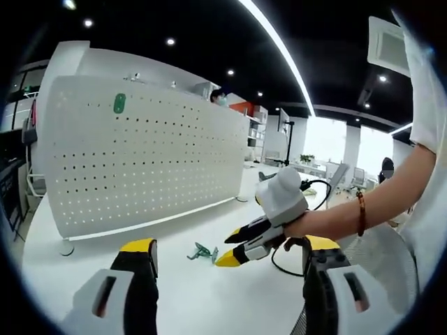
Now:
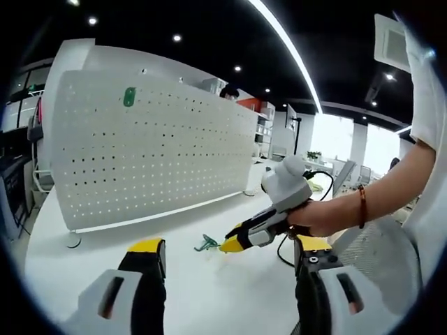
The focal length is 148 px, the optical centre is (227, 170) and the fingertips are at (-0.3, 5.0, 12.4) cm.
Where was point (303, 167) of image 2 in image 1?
[298, 178]
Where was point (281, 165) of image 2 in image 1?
[275, 180]
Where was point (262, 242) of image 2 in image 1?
[259, 257]
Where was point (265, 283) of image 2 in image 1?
[261, 290]
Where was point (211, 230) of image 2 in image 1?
[203, 238]
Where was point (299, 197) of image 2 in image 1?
[295, 212]
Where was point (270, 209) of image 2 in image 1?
[263, 217]
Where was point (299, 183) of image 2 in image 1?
[294, 198]
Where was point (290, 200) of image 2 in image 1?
[286, 215]
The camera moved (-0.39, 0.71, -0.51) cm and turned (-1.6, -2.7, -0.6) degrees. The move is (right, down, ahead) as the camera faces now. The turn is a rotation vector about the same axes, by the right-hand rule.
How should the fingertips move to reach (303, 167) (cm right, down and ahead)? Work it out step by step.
Match in image 1: (298, 178)
Lens distortion: small
With the camera's turn undone = (298, 178) rotated by (1.6, 2.7, 0.6) degrees = (307, 175)
Shift in y = 175 - 167 = 8 px, too small to triangulate
Estimated depth: about 19.8 cm
Right of the camera: about 11.3 cm
Down from the camera: about -0.6 cm
From the fingertips = (right, down, depth) - fingertips = (11.3, -0.6, 19.8) - (-0.3, 5.0, 12.4) = (11.6, -5.6, 7.4) cm
Would closing now pinch that exact spot? no
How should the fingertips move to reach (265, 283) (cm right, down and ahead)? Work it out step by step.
Match in image 1: (261, 290)
Lens distortion: too large to triangulate
Estimated depth: about 21.0 cm
Right of the camera: about 7.1 cm
Down from the camera: about 21.1 cm
From the fingertips = (right, down, depth) - fingertips = (7.1, 21.1, 21.0) - (-0.3, 5.0, 12.4) = (7.4, 16.1, 8.6) cm
Would closing now pinch that exact spot? no
